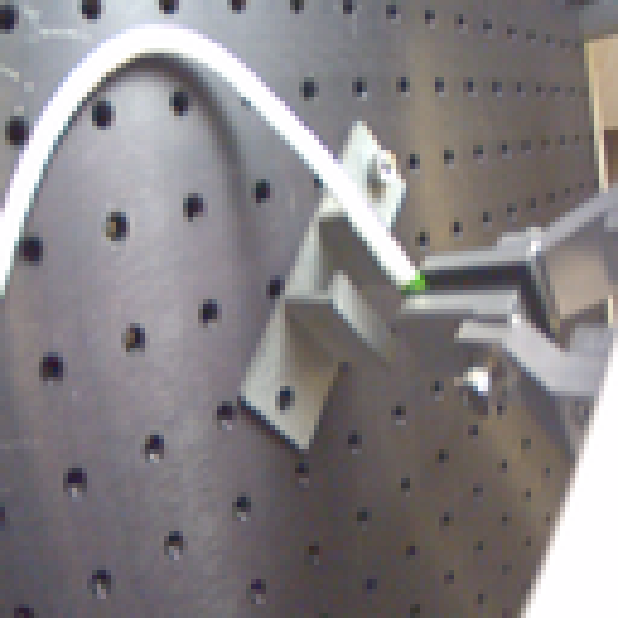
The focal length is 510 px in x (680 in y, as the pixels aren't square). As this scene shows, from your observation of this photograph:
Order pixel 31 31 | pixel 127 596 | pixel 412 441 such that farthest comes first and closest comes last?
pixel 412 441 → pixel 127 596 → pixel 31 31

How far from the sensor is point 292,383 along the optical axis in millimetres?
168

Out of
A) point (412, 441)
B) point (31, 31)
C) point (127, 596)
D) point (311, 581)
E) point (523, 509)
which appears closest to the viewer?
point (31, 31)

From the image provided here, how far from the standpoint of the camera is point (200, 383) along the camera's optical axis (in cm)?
15.1

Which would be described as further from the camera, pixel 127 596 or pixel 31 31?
pixel 127 596

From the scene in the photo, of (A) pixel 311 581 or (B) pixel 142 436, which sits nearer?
(B) pixel 142 436

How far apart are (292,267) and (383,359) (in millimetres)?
39

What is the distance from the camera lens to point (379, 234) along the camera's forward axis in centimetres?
14.0

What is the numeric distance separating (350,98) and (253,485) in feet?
0.36

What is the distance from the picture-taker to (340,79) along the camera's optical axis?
18.1 centimetres

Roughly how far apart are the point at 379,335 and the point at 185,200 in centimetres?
6.8

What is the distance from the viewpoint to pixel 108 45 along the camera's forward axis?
0.12 metres

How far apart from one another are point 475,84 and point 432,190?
0.187ft

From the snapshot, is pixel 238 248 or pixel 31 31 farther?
pixel 238 248

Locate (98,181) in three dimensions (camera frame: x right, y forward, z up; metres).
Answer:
(-0.059, 0.131, 0.027)

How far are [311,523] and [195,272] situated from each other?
80 millimetres

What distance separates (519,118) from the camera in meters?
0.26

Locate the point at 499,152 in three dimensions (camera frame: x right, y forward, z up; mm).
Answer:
(98, 252, 64)

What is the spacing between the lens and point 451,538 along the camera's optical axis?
230mm

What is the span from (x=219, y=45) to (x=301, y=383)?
0.09 meters

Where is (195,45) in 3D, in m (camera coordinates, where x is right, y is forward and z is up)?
(-0.034, 0.138, 0.059)

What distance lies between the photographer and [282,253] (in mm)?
168

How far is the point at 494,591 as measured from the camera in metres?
0.26
